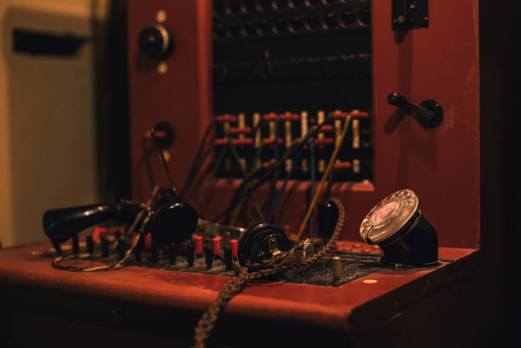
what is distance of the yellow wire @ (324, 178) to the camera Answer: 1.38 m
